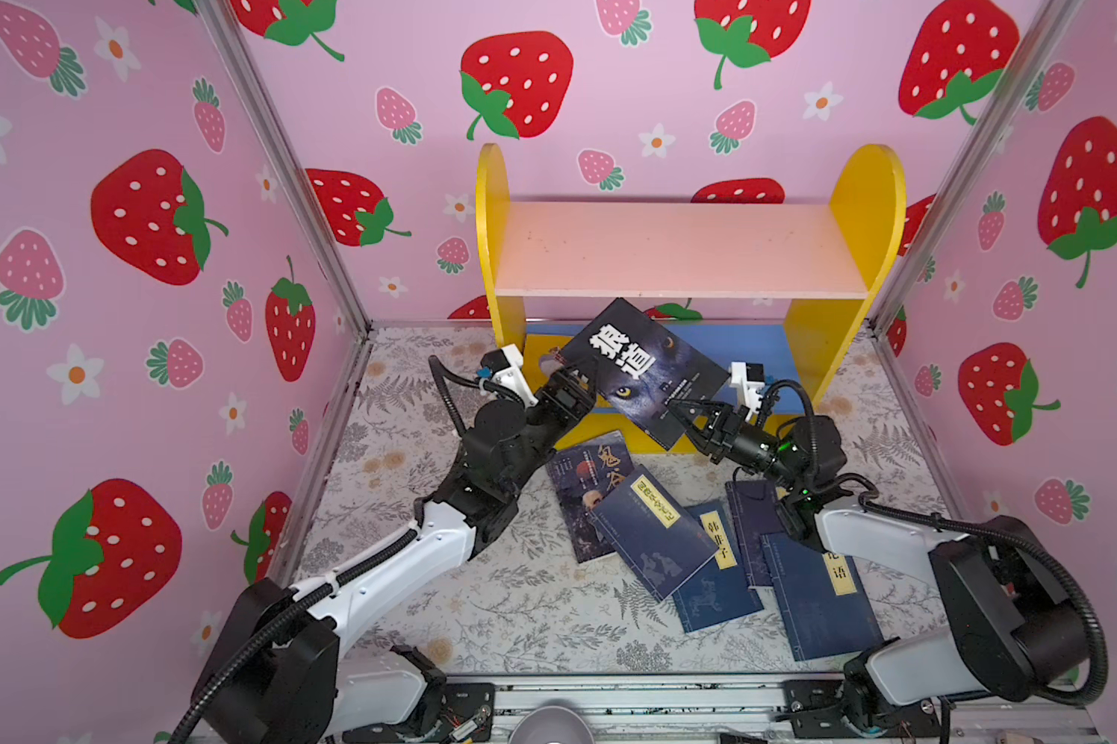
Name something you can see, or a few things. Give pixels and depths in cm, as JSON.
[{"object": "dark portrait cover book", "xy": [582, 475], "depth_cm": 97.8}]
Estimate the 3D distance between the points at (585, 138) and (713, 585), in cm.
78.2
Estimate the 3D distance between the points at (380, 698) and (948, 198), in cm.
119.3
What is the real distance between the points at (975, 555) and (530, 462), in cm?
45.1
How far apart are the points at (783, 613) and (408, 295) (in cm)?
96.2
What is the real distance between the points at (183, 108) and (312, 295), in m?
0.39
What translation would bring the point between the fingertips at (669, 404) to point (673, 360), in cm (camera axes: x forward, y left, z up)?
2.7, -1.0, 6.5
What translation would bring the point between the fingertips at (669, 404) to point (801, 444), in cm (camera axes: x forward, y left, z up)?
-12.9, -13.9, -4.0
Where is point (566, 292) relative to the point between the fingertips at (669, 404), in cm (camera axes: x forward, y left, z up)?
-5.9, 14.4, 15.1
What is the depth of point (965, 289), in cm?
101.6
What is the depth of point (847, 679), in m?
0.68
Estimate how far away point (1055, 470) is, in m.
0.80
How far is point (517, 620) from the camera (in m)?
0.84
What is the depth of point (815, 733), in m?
0.73
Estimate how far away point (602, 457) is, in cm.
99.3
